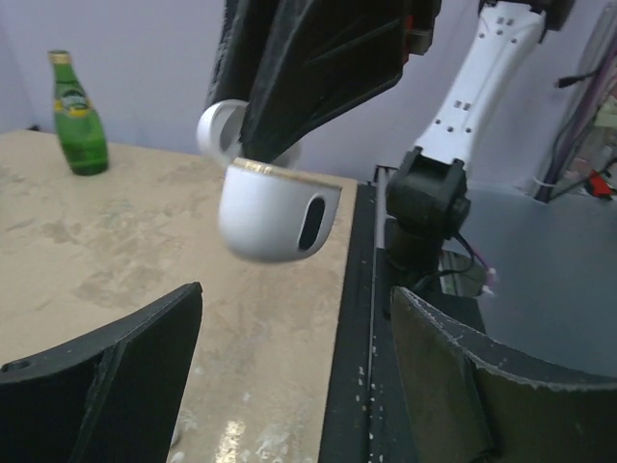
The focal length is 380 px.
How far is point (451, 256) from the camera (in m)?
0.515
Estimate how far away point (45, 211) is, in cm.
53.3
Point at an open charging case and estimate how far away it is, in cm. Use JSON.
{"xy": [270, 217], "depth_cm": 10.9}
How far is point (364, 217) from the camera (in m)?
0.605
